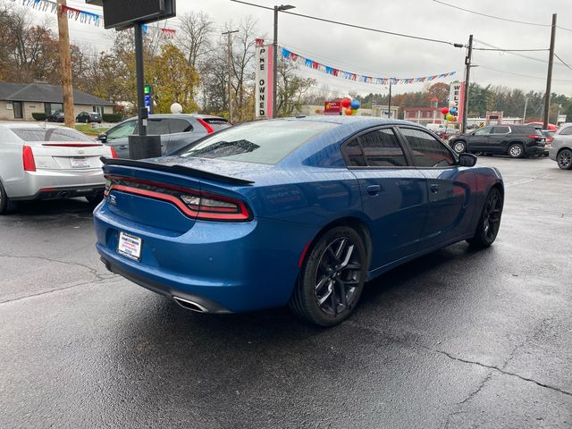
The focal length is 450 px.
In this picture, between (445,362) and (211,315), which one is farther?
(211,315)

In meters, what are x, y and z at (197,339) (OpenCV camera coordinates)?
(-0.61, 0.86, 3.11)

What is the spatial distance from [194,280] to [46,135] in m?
5.86

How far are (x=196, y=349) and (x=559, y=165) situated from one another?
59.5ft

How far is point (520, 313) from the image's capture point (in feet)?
12.0

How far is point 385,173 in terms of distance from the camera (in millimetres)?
3660

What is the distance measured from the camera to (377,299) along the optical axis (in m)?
3.92

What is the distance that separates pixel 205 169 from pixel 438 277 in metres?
2.71

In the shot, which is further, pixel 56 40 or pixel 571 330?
pixel 56 40

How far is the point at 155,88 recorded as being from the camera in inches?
1296

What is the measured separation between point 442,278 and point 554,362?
5.36ft

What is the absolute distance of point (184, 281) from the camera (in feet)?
8.83

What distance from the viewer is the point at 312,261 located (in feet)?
10.0

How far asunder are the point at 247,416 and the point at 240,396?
0.60 feet

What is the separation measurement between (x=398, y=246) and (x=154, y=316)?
6.85 feet

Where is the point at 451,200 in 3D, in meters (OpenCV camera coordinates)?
(1.65, -0.14, 4.48)

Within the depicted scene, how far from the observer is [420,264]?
4.97 meters

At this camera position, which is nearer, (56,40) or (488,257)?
(488,257)

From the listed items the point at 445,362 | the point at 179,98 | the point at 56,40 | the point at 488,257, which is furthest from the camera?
the point at 56,40

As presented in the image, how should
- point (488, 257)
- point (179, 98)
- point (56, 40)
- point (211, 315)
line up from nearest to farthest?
point (211, 315), point (488, 257), point (179, 98), point (56, 40)

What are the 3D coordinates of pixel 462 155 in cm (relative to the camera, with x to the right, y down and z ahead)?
(189, -63, 481)

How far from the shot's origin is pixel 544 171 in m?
16.4

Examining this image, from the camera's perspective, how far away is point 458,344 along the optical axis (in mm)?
3102
